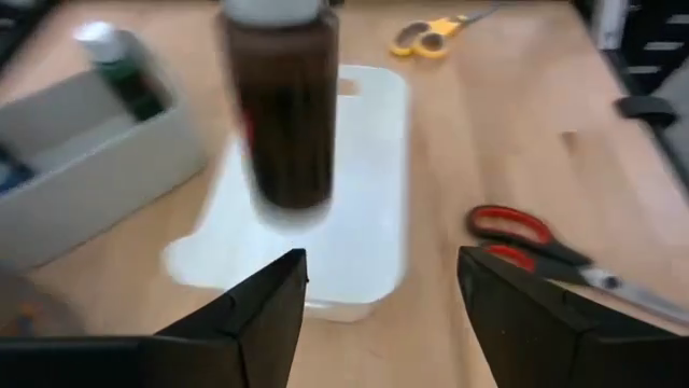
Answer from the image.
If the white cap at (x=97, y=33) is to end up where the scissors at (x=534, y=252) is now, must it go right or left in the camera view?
right
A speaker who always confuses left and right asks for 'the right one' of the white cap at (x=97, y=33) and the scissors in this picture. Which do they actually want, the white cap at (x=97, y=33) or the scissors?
the white cap
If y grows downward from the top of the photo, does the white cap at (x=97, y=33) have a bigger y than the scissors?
no
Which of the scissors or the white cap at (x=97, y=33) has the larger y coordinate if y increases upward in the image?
the white cap
